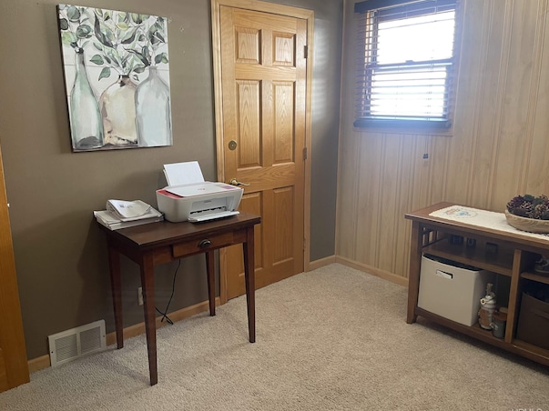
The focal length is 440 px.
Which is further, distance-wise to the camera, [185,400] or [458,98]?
[458,98]

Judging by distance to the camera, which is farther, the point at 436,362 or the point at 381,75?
the point at 381,75

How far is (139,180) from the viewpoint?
2.58 metres

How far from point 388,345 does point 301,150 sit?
1.57 metres

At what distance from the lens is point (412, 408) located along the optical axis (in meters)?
2.06

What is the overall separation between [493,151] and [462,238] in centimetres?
58

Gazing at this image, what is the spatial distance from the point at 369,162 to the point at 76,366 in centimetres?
246

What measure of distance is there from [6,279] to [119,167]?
0.79 meters

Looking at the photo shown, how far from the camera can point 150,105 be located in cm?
254

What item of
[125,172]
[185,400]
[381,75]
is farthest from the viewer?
[381,75]

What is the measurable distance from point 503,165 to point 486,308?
89cm

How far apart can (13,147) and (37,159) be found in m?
0.12

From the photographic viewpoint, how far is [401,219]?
11.0ft

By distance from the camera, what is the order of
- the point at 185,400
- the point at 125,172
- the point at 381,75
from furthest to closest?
the point at 381,75 > the point at 125,172 > the point at 185,400

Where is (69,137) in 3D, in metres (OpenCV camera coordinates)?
(-1.05, -0.35, 2.28)

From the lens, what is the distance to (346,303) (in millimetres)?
3133

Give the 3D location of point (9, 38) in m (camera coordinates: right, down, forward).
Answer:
(-1.22, -0.77, 2.04)

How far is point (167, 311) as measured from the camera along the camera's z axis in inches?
112

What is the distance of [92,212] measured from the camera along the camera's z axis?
95.4 inches

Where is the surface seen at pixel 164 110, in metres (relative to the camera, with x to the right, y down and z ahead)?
(-0.65, -0.56, 2.60)

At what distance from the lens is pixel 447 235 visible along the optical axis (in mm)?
2897

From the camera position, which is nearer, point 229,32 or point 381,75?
point 229,32

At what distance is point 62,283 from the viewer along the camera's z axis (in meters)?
2.37
